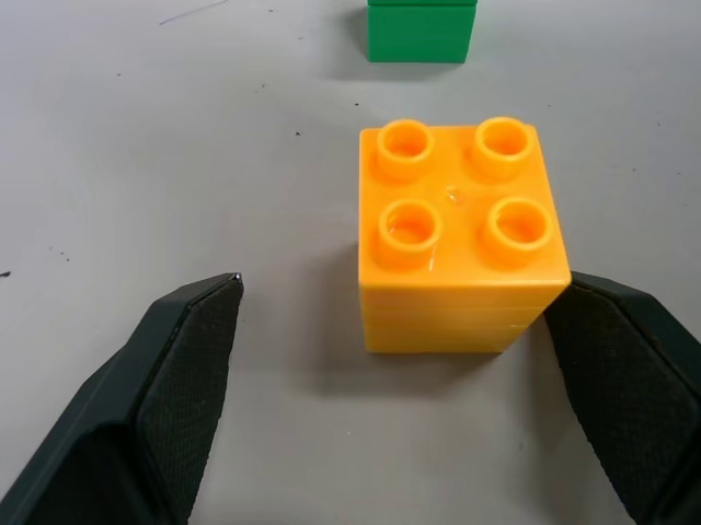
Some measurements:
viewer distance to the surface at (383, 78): 0.13 meters
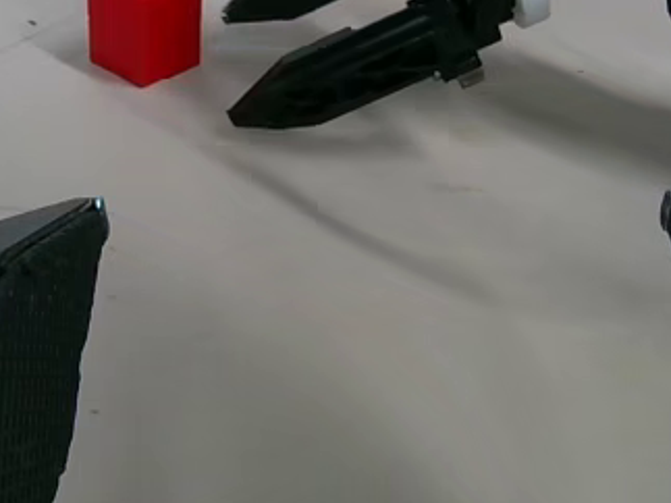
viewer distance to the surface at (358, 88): 0.28 meters
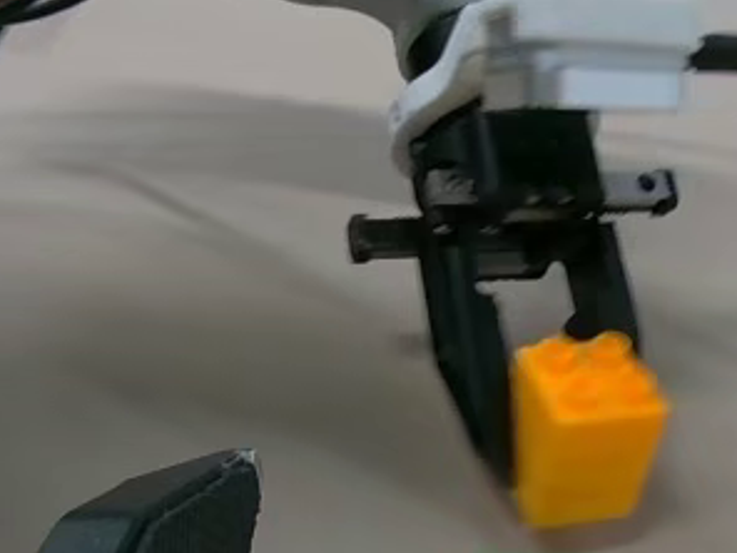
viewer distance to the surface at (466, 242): 0.29 meters
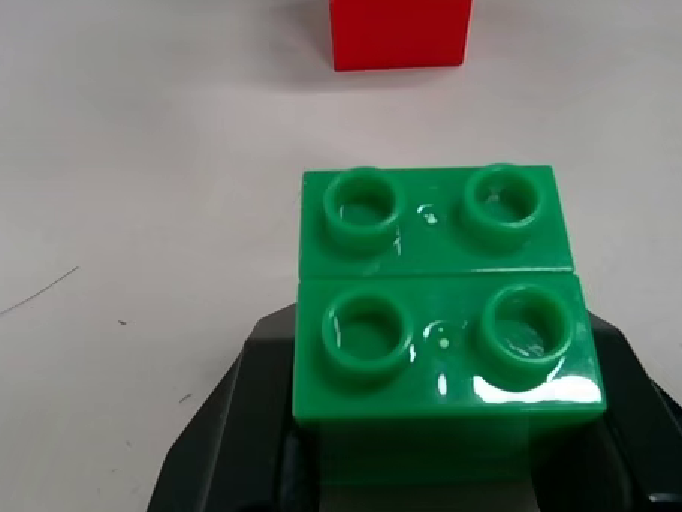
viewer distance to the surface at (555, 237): 0.07 meters
